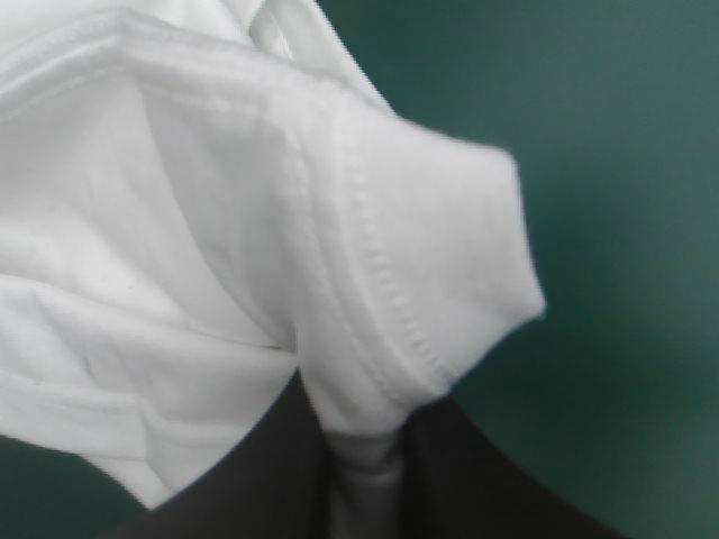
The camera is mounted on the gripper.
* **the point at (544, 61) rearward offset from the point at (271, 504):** 0.073 metres.
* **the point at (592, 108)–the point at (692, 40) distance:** 0.025 metres.
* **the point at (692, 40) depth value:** 0.127 metres.
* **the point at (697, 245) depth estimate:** 0.131 metres.
